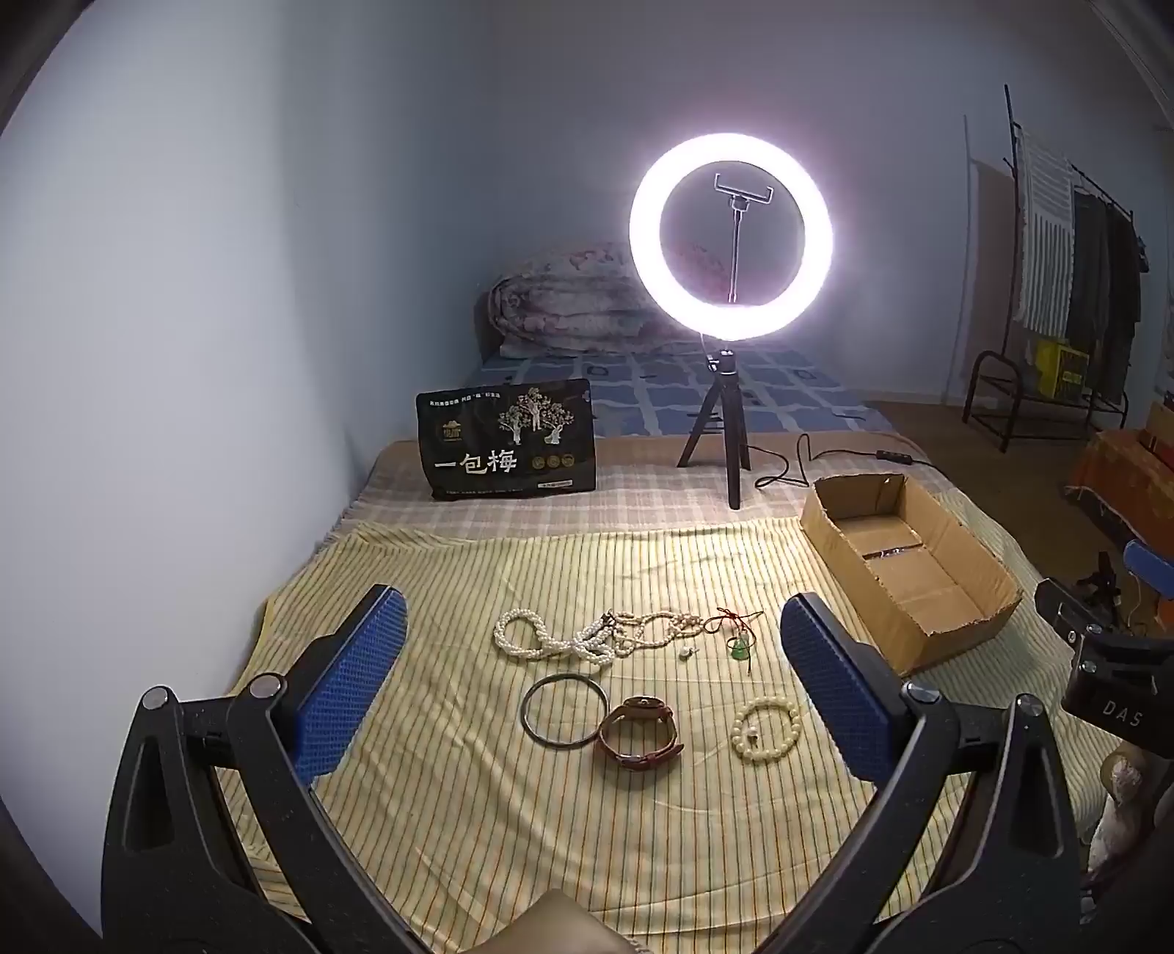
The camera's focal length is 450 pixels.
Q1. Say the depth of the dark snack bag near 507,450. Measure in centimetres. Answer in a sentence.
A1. From the lens, the dark snack bag near 507,450 is about 59.8 cm away.

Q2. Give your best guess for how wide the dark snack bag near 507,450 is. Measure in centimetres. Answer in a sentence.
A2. Width-wise, the dark snack bag near 507,450 comes in at 14.9 cm.

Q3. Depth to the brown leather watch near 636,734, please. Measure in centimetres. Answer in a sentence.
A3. The camera sees the brown leather watch near 636,734 at a depth of 30.4 cm.

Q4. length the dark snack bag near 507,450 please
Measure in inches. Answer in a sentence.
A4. The estimated length of the dark snack bag near 507,450 is 9.4 in.

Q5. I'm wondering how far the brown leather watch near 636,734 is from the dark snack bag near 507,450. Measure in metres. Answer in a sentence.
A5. A string stretched from the dark snack bag near 507,450 to the brown leather watch near 636,734 would measure 0.399 m.

